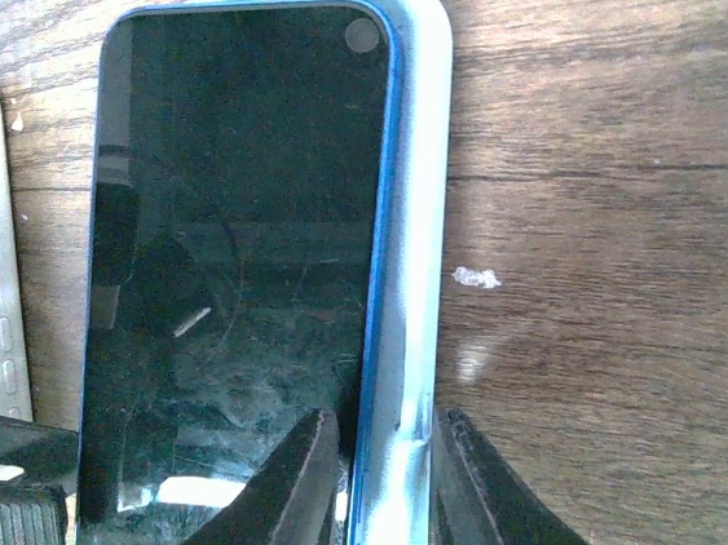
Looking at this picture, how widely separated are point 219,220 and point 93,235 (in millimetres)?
35

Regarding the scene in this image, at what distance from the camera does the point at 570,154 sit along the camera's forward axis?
9.0 cm

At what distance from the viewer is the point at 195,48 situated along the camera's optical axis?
10.6 cm

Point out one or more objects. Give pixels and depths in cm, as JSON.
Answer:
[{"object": "case", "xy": [418, 207], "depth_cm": 9.4}, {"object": "phone", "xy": [237, 246], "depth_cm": 10.5}]

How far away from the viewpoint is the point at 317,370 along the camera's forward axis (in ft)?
0.33

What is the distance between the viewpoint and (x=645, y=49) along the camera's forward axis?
8.3 centimetres

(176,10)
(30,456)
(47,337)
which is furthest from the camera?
(47,337)

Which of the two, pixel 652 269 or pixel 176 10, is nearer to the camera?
pixel 652 269

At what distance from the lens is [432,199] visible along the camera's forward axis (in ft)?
0.31

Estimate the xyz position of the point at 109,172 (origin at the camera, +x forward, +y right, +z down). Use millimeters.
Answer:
(115, -58, -23)

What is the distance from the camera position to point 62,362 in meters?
0.17

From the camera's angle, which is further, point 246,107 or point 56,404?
point 56,404

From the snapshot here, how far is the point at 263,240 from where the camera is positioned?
10.3 cm

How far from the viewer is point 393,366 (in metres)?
0.10

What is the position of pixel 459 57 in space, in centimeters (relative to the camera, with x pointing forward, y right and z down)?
(9.7, 1.9, -4.2)

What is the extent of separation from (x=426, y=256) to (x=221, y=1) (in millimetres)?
68

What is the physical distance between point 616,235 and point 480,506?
0.05 meters

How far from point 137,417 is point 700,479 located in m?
0.11
